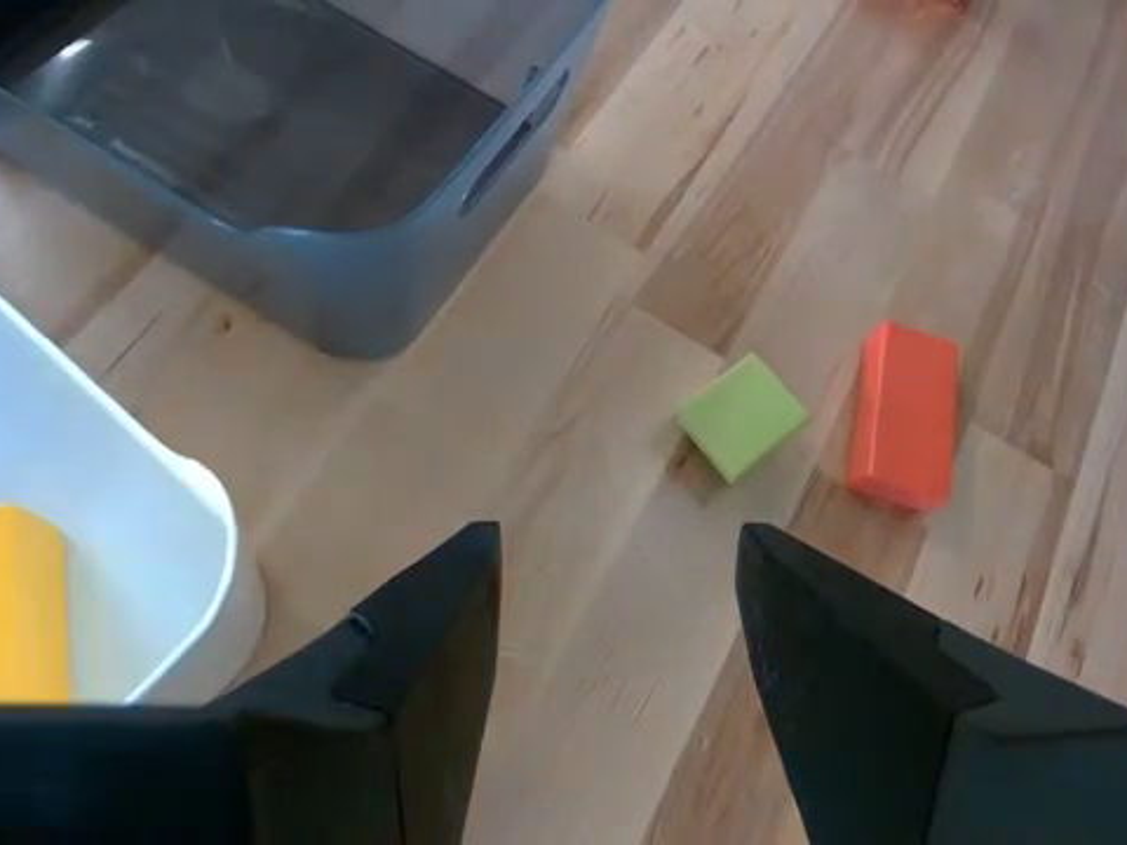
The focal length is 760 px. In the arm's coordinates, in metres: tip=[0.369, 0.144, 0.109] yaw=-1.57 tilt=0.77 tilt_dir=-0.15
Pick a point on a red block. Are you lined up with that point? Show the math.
Red block: pixel (909, 376)
Where the gripper would land if it went straight down: (538, 661)
Error right in the picture ≈ 0.127 m
Error up in the picture ≈ 0.095 m
Picture right, in the arm's axes = (cos(yaw), sin(yaw)) = (cos(-1.57), sin(-1.57)) = (0.001, -1.000)
Picture up, in the arm's axes = (-sin(yaw), cos(yaw)) = (1.000, 0.001)
Move = error right * picture right + error up * picture up = 0.127 * (0.001, -1.000) + 0.095 * (1.000, 0.001) = (0.095, -0.127) m
Target = tip + move = (0.369, 0.144) + (0.095, -0.127) = (0.464, 0.017) m
Distance to move = sqrt(0.095^2 + (-0.127)^2) = 0.159 m
Lined up (within 0.02 m)? 0.159 >= 0.02, so no
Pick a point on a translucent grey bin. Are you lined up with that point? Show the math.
Translucent grey bin: pixel (308, 139)
Where the gripper would land if it went straight down: (538, 661)
Error right in the picture ≈ -0.087 m
Error up in the picture ≈ 0.181 m
Picture right, in the arm's axes = (cos(yaw), sin(yaw)) = (cos(-1.57), sin(-1.57)) = (0.001, -1.000)
Picture up, in the arm's axes = (-sin(yaw), cos(yaw)) = (1.000, 0.001)
Move = error right * picture right + error up * picture up = -0.087 * (0.001, -1.000) + 0.181 * (1.000, 0.001) = (0.181, 0.087) m
Target = tip + move = (0.369, 0.144) + (0.181, 0.087) = (0.550, 0.231) m
Distance to move = sqrt(0.181^2 + 0.087^2) = 0.201 m
Lined up (within 0.02 m)? 0.201 >= 0.02, so no
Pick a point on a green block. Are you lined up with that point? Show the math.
Green block: pixel (747, 411)
Where the gripper would land if it went straight down: (538, 661)
Error right in the picture ≈ 0.065 m
Error up in the picture ≈ 0.077 m
Picture right, in the arm's axes = (cos(yaw), sin(yaw)) = (cos(-1.57), sin(-1.57)) = (0.001, -1.000)
Picture up, in the arm's axes = (-sin(yaw), cos(yaw)) = (1.000, 0.001)
Move = error right * picture right + error up * picture up = 0.065 * (0.001, -1.000) + 0.077 * (1.000, 0.001) = (0.077, -0.065) m
Target = tip + move = (0.369, 0.144) + (0.077, -0.065) = (0.446, 0.079) m
Distance to move = sqrt(0.077^2 + (-0.065)^2) = 0.101 m
Lined up (within 0.02 m)? 0.101 >= 0.02, so no
